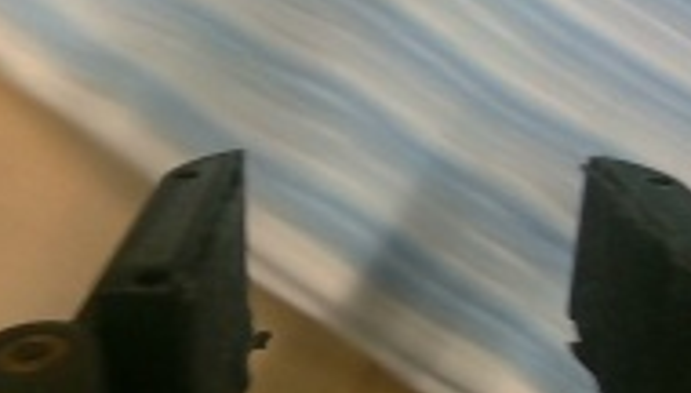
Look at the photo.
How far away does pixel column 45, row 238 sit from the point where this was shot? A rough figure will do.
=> 0.17 m
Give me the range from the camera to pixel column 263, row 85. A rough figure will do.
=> 0.17 m
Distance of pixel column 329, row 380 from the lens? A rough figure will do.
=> 0.16 m
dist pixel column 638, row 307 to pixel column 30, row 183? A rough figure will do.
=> 0.13 m
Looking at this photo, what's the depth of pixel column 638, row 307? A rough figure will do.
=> 0.09 m
